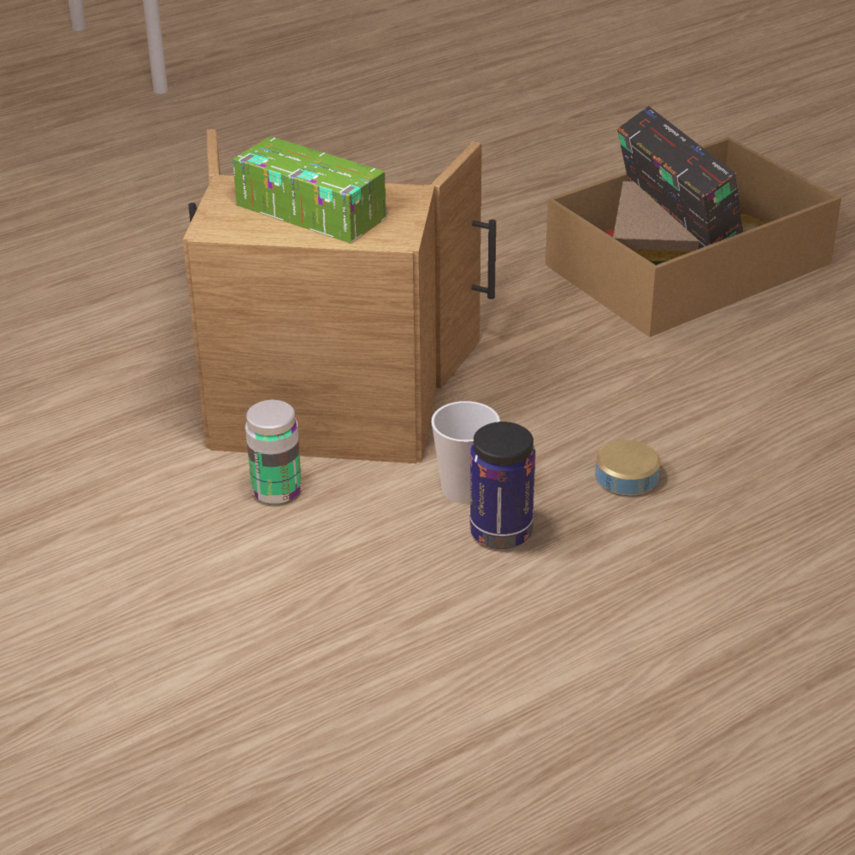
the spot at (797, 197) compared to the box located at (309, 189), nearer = box located at (309, 189)
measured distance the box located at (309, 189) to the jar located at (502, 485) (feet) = 1.4
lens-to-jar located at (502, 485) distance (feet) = 6.6
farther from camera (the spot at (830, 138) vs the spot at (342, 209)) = spot at (830, 138)
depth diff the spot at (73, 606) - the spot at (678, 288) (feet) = -1.5
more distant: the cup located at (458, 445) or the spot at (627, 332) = spot at (627, 332)
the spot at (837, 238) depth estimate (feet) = 8.8
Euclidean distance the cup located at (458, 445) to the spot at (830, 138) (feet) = 4.2
